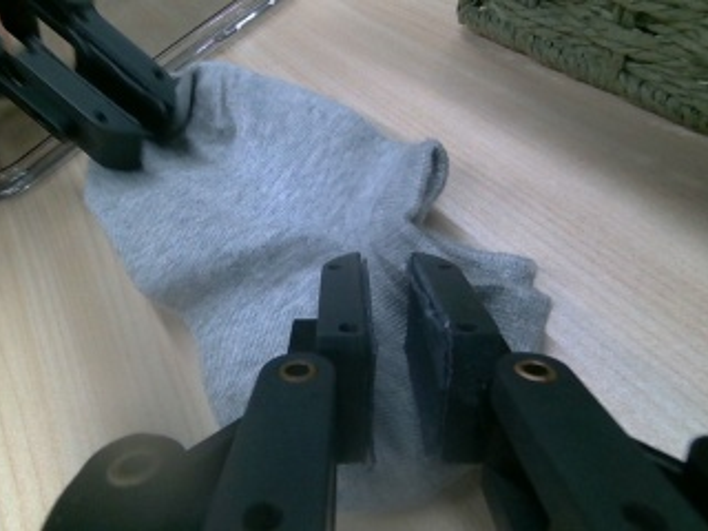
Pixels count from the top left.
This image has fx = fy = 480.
The estimated depth of the spot at <702, 25> from the camera is 10.3 centimetres.
The distance between the lens and the spot at <381, 397> is 8.9 centimetres.
From the lens, the spot at <248, 459> is about 5.0 centimetres away.
Of the pair the spot at <552, 96> and the spot at <315, 36>, the one farther out is the spot at <315, 36>.
The spot at <125, 113> is at a depth of 14.1 centimetres.
The depth of the spot at <410, 142> is 14.6 centimetres.
